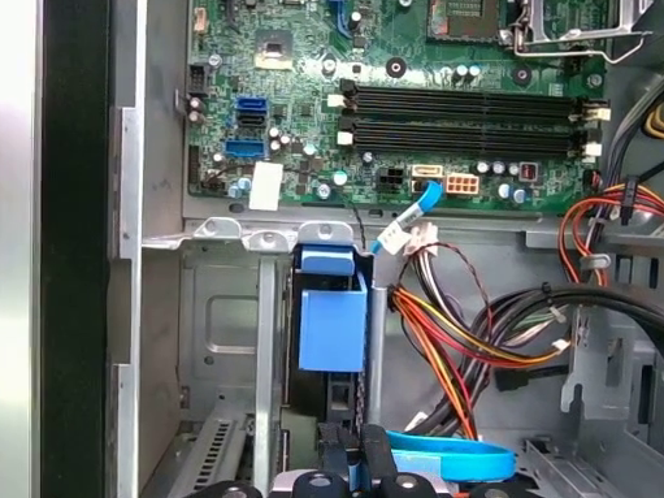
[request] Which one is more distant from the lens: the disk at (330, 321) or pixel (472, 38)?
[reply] pixel (472, 38)
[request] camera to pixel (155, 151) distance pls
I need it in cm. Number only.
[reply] 24.8
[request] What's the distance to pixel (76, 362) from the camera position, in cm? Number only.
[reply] 14.7
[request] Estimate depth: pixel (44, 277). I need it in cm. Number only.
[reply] 14.4
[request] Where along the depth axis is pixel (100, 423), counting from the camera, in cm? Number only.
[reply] 14.8
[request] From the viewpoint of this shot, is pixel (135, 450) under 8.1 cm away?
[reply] no
